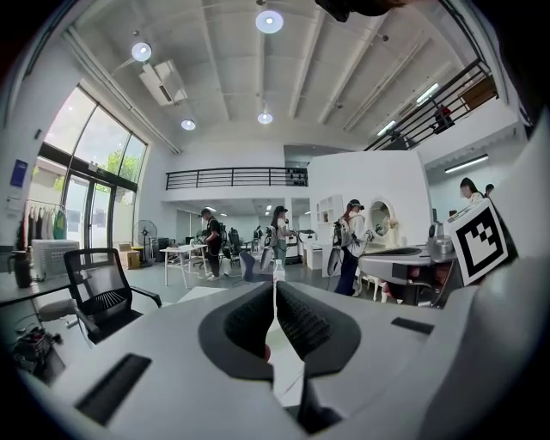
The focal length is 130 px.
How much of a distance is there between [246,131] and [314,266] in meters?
6.264

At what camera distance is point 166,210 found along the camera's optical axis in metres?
4.924

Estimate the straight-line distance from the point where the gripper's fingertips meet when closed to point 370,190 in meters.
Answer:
2.876

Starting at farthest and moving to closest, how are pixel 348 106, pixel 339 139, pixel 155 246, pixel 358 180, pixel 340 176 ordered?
pixel 339 139 → pixel 348 106 → pixel 155 246 → pixel 340 176 → pixel 358 180

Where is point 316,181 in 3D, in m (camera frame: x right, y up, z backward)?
(1.528, 1.336, -4.538)

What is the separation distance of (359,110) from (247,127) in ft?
16.970

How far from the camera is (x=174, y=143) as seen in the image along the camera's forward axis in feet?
15.242

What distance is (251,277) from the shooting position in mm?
1956

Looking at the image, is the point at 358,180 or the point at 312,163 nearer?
the point at 358,180

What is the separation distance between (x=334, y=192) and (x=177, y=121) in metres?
7.111

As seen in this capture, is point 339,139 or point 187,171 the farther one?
point 339,139

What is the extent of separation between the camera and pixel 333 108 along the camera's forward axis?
4.459m

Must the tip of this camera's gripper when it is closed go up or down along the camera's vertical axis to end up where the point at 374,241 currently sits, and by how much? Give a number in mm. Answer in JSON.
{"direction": "down", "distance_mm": 388}

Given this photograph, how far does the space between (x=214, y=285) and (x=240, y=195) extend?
3.620 metres

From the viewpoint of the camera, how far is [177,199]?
4.856 meters

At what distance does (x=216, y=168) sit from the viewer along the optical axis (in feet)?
16.889

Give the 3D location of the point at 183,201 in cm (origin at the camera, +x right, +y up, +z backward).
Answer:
(-403.2, 74.3, -506.1)

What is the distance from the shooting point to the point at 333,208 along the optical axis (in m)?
3.155

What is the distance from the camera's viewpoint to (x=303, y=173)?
5.603 meters

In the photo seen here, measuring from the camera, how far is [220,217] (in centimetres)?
705.0

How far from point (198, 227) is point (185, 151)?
13.706 ft

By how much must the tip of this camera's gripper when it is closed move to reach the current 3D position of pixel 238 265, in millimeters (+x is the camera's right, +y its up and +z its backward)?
(-1244, -1547, -4108)

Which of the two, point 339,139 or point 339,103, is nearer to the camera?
point 339,103

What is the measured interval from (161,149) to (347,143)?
8.913 meters

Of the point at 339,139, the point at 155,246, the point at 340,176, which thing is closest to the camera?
the point at 340,176

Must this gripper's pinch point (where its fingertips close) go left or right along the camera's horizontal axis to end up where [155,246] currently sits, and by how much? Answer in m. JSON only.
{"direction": "left", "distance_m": 4.326}

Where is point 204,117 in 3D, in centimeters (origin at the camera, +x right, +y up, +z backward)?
(-321.4, 460.9, -462.5)
